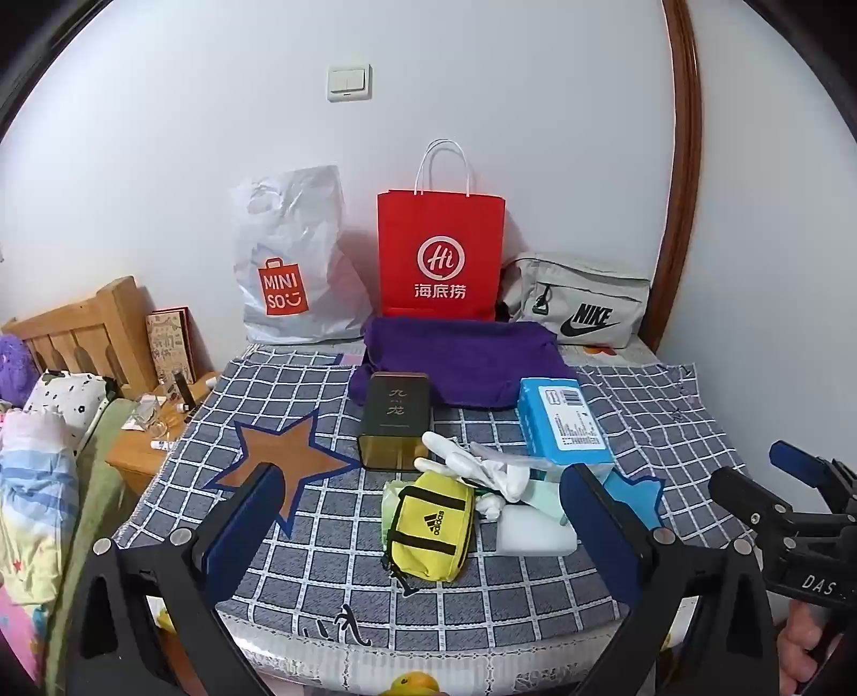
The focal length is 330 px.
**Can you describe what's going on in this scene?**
A covered table stands against a plain wall, with several bags, a dark box, a folded purple cloth and other small items arranged on it. Black and blue gripper parts reach in from the bottom and right, and a hand is partly visible at the lower right. To the left are a bed with colorful bedding and a small wooden nightstand.

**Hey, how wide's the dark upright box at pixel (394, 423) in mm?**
78mm

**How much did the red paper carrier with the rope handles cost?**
The photo can't show what it cost.

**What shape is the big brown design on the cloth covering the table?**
A star with a blue outline.

